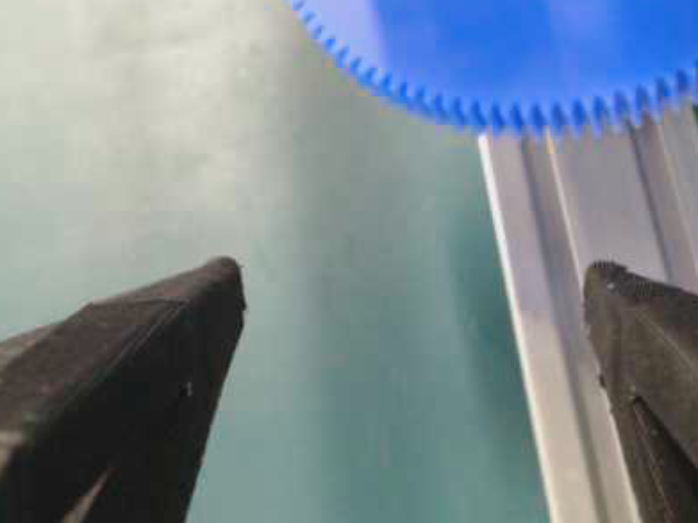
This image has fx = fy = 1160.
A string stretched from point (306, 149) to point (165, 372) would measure two hundred forty-two millimetres.
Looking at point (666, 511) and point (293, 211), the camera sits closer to point (666, 511).
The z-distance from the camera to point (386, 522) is three hundred three millimetres.
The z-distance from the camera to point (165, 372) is one hundred twenty-four millimetres.
